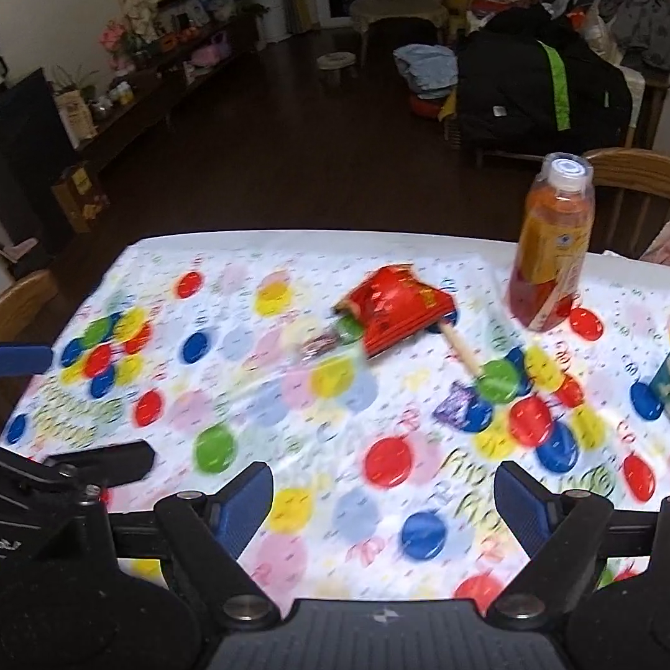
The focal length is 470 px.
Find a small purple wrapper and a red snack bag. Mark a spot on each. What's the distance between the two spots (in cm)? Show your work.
Small purple wrapper: at (452, 405), depth ≈ 42.3 cm
Red snack bag: at (396, 309), depth ≈ 44.4 cm
Gap in the image plane ≈ 10.3 cm
Depth gap = 44.4 - 42.3 = 2.1 cm
Straight-line distance = sqrt(gap in the image plane^2 + depth gap^2) = sqrt(10.3^2 + 2.1^2) = 10.5 cm
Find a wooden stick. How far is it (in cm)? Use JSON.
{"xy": [461, 349], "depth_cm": 45.7}
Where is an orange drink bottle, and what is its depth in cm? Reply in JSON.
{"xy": [551, 243], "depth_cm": 38.3}
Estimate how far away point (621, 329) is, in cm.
46.4
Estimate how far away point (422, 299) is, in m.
0.452
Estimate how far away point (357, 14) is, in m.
2.630
